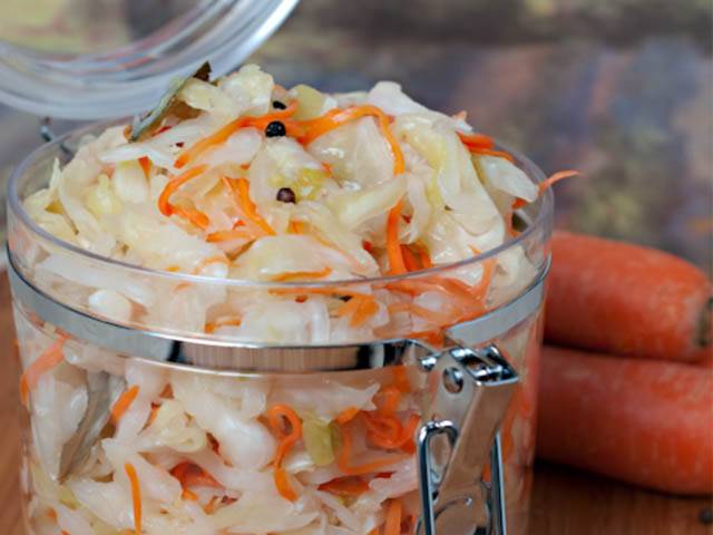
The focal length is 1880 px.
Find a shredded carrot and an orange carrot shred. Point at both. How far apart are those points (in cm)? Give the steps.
Shredded carrot: at (349, 116), depth ≈ 35.3 cm
Orange carrot shred: at (233, 129), depth ≈ 34.3 cm
Gap in the image plane ≈ 2.1 cm
Depth gap = 35.3 - 34.3 = 1.0 cm
Straight-line distance = √(gap in the image plane² + depth gap²) = √(2.1² + 1.0²) = 2.3 cm
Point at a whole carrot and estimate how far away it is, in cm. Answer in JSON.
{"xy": [628, 419], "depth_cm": 45.4}
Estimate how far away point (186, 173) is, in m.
0.33
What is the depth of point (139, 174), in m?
0.35
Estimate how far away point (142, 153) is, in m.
0.34
